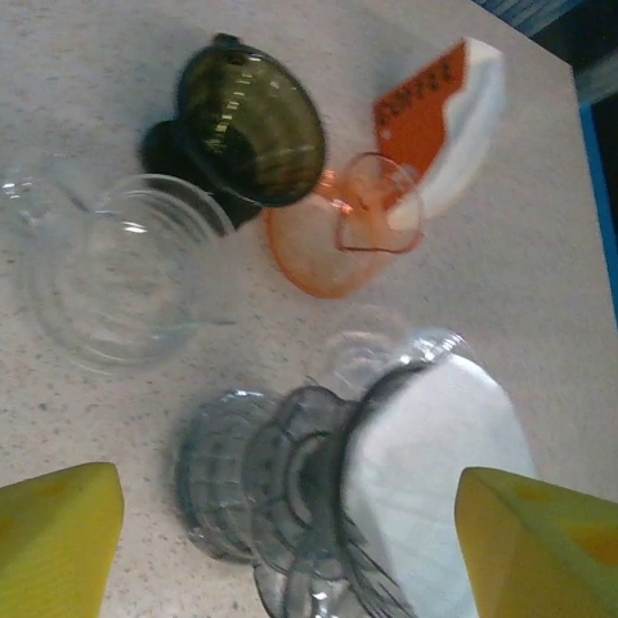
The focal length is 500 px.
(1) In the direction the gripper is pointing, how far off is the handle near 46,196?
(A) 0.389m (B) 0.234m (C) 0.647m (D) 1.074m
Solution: B
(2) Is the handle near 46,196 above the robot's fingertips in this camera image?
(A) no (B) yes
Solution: B
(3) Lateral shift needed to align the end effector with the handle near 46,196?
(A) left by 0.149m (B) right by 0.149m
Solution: A
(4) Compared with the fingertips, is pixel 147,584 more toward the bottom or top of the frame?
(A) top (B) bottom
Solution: B
